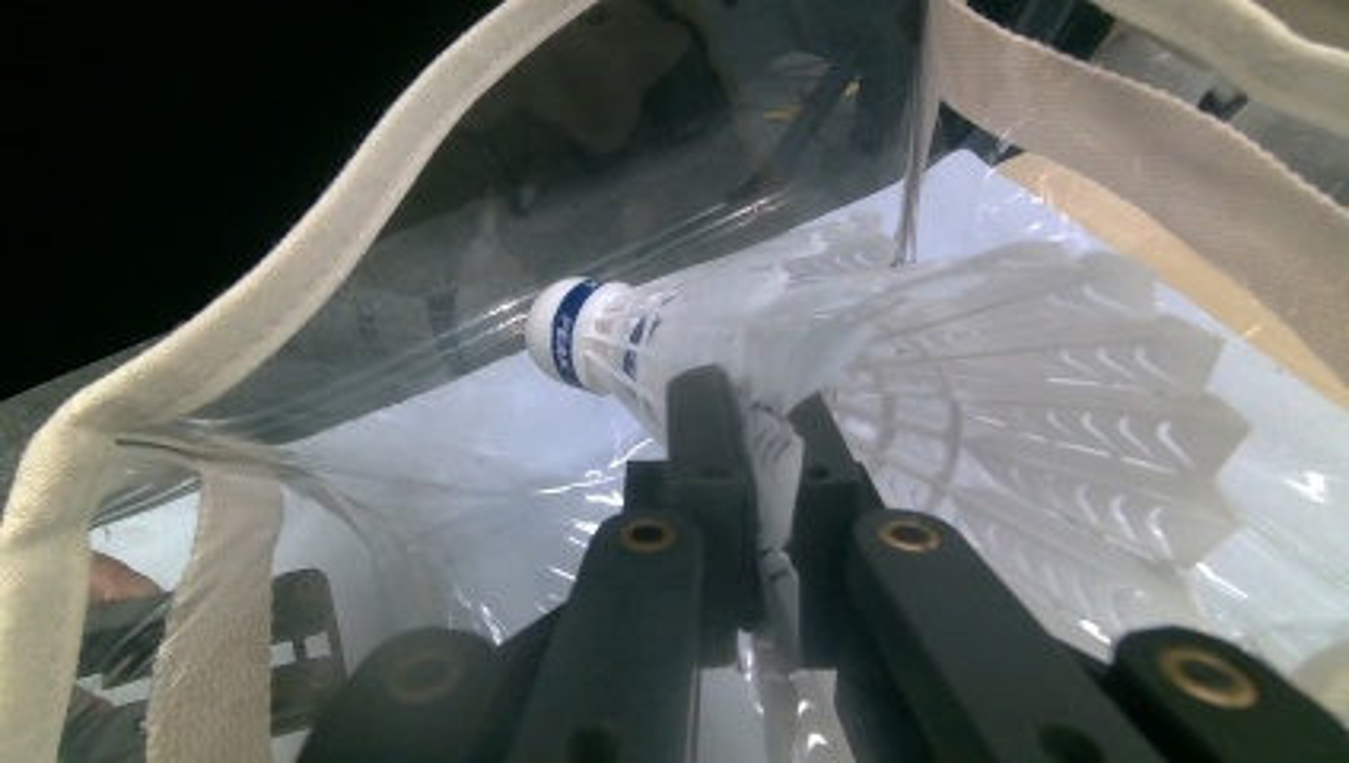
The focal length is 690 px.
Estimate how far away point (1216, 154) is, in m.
0.148
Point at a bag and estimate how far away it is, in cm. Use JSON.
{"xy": [389, 500], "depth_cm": 29.8}
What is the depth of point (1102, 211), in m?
0.411
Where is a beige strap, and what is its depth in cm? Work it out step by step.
Position in the image: (208, 723)
Edges: (169, 612), (267, 617)
Span in pixels = sqrt((267 - 169)^2 + (617 - 612)^2) = 98 px
True span: about 1.7 cm
Depth = focal length * true span / span in pixels = 690 * 1.7 / 98 = 12.0 cm
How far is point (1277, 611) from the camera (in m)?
0.248
